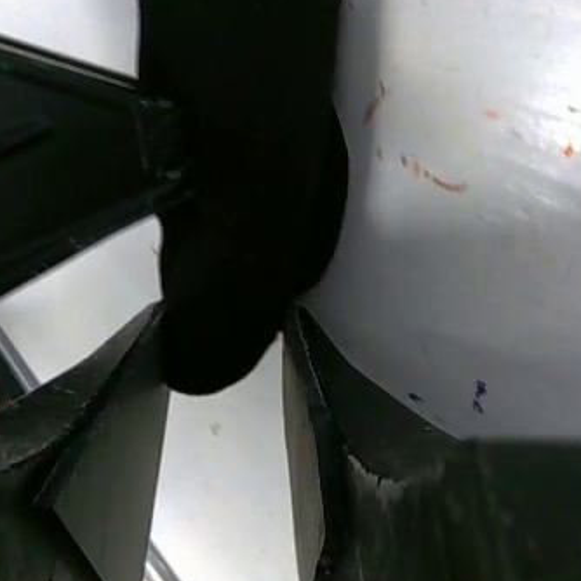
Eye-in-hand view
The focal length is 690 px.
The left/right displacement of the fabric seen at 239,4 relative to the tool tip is 3 mm to the right.
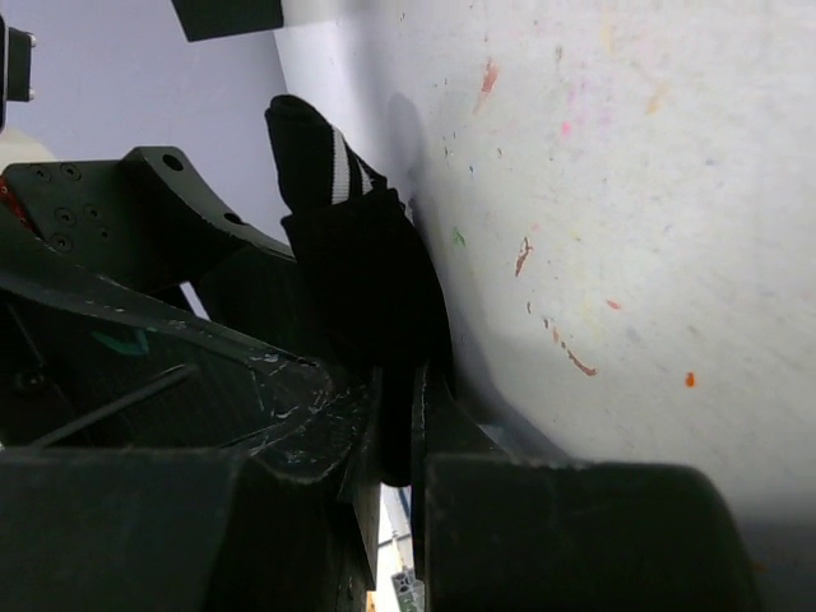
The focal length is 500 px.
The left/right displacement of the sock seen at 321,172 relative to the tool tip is 19 mm to the left.
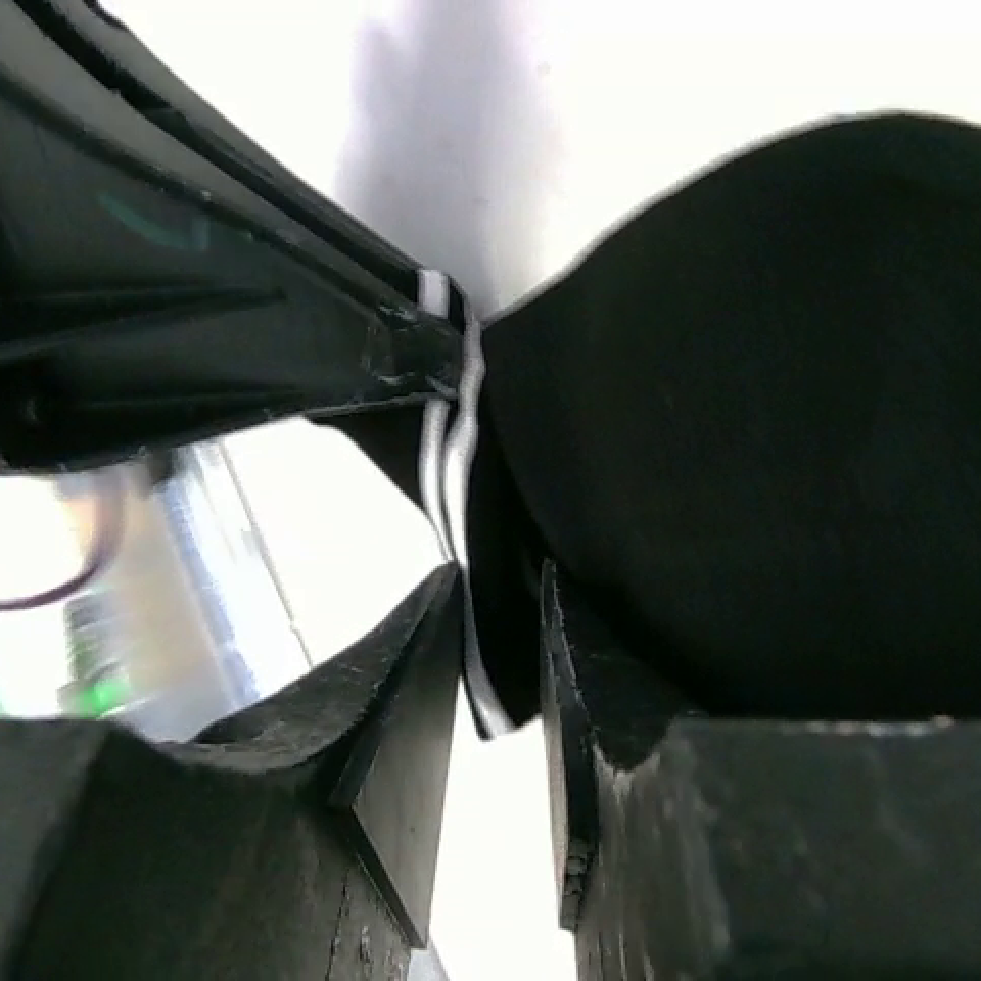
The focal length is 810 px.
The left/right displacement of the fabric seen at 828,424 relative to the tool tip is 41 mm to the right.
